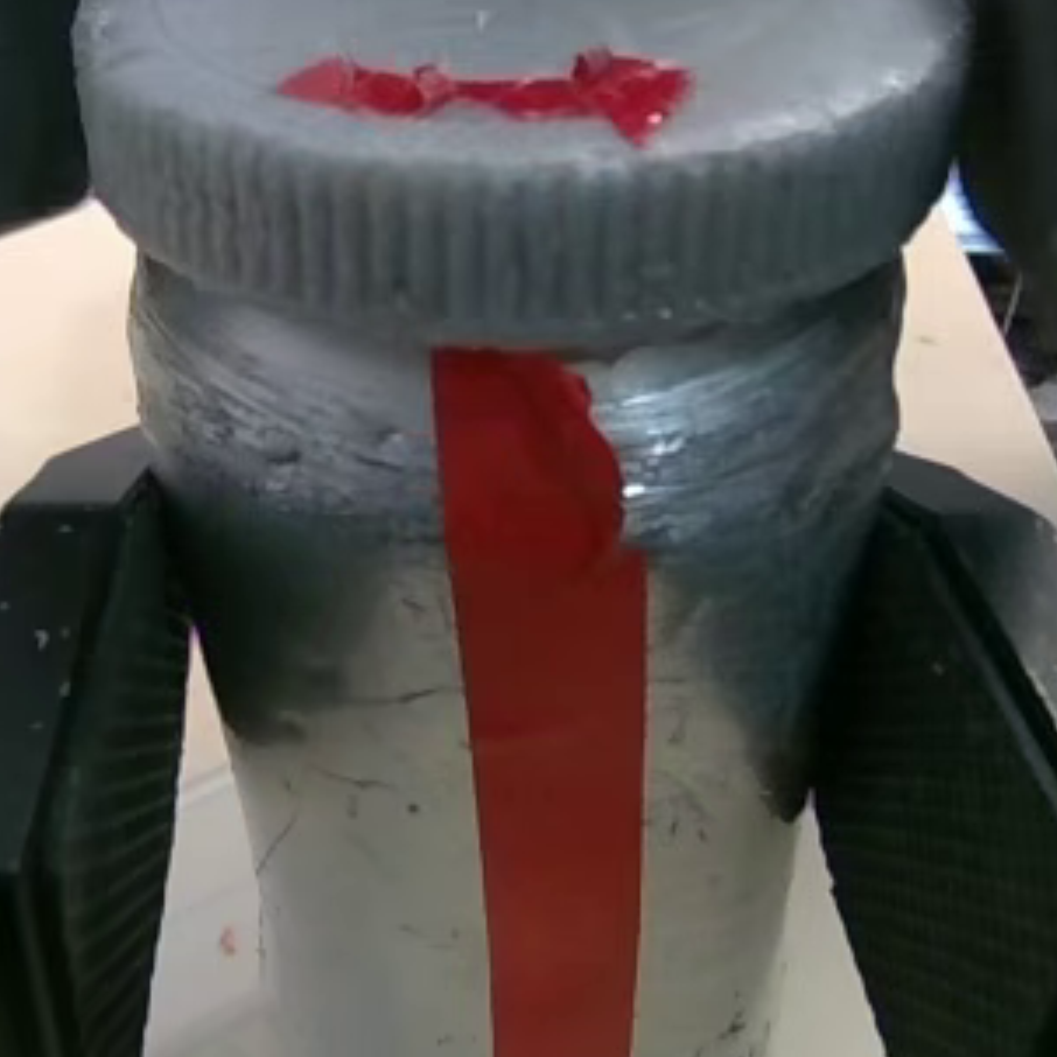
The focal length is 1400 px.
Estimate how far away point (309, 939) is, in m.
0.090
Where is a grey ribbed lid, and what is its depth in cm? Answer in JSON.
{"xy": [526, 127], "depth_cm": 6.0}
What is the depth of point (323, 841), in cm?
8.4
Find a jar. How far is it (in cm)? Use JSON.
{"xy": [512, 831], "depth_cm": 7.7}
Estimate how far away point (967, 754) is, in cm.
6.7
